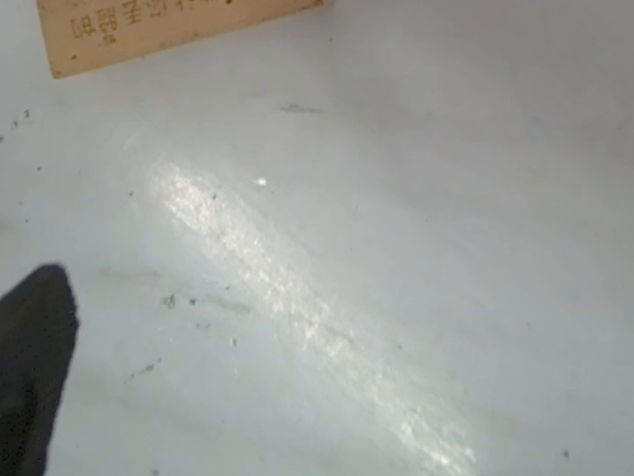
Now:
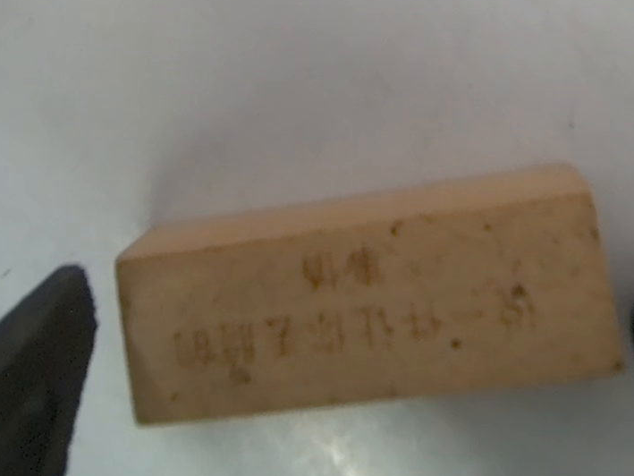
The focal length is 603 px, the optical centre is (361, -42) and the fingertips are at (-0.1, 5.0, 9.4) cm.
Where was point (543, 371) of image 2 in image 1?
[277, 9]
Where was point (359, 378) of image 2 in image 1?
[176, 29]
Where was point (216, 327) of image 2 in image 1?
[94, 12]
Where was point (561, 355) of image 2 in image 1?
out of view
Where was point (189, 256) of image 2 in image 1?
out of view
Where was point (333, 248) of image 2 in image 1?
out of view
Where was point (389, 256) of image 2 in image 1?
out of view
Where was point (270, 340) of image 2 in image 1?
[125, 15]
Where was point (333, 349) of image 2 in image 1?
[161, 15]
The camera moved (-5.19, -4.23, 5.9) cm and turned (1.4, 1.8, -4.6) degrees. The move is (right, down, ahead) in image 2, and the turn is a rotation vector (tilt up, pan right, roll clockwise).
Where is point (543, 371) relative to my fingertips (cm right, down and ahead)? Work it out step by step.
Match in image 1: (277, 9)
Lens distortion: small
With the camera's turn undone = (277, 9) rotated by (-1.4, -1.8, 4.6) degrees = (253, 16)
Shift in y = 16 − 371 = -355 px
Pixels from centre = 16 − (-42) = 58 px
Depth = (focal length × move down − pixels from centre × move ahead) / shift = (603 × (-4.23) − 58 × 5.9) / (-355) = (-2550.69 − 342.2) / (-355) = -2892.89 / (-355) = 8.1 cm
Right of the camera ≈ 2.5 cm
Down from the camera ≈ 5.2 cm
From the fingertips = (right, down, depth) − fingertips = (2.5, 5.2, 8.1) − (-0.1, 5.0, 9.4) = (2.6, 0.2, -1.3) cm
Is that point where the fingertips would close? maybe
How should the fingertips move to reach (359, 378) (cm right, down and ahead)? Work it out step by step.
Match in image 1: (176, 29)
Lens distortion: small
With the camera's turn undone = (176, 29) rotated by (-1.4, -1.8, 4.6) degrees = (149, 29)
Shift in y = 29 − 378 = -349 px
Pixels from centre = 29 − (-42) = 71 px
Depth = (focal length × move down − pixels from centre × move ahead) / shift = (603 × (-4.23) − 71 × 5.9) / (-349) = (-2550.69 − 418.9) / (-349) = -2969.59 / (-349) = 8.5 cm
Right of the camera ≈ 0.0 cm
Down from the camera ≈ 5.6 cm
From the fingertips = (right, down, depth) − fingertips = (0.0, 5.6, 8.5) − (-0.1, 5.0, 9.4) = (0.1, 0.6, -0.9) cm
Is that point where the fingertips would close? yes
